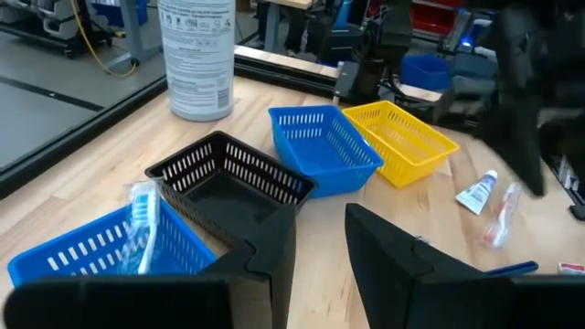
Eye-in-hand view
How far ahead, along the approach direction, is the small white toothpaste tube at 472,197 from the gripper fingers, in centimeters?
That'd be 29.1 cm.

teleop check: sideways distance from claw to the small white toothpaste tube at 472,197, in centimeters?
24.6 cm right, more or less.

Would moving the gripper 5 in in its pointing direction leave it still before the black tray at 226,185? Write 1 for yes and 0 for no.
1

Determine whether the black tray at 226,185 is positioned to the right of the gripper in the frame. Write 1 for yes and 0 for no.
0

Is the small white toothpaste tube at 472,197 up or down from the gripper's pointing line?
You'd move down.

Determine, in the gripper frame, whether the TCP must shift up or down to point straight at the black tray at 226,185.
The gripper should go down.

